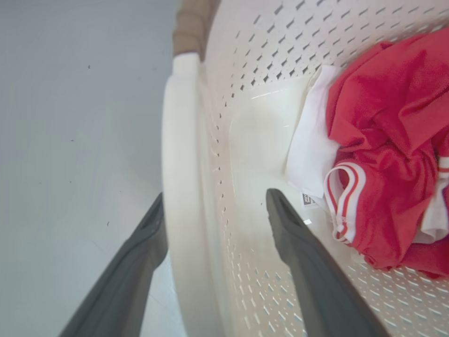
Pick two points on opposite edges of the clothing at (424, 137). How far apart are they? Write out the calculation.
Physical size ≈ 17.8 cm
Opposite edges: (424, 34), (424, 271)
Apparent size = 271 - 34 = 237 px
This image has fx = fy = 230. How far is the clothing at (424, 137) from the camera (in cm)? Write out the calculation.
Distance = focal length × physical size / apparent size = 230 × 17.8 / 237 = 17.3 cm
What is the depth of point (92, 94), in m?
0.212
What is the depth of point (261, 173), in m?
0.219
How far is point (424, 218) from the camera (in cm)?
17.0
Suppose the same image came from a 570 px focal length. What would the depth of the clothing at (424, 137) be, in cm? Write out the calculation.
Distance = focal length × physical size / apparent size = 570 × 17.8 / 237 = 42.8 cm
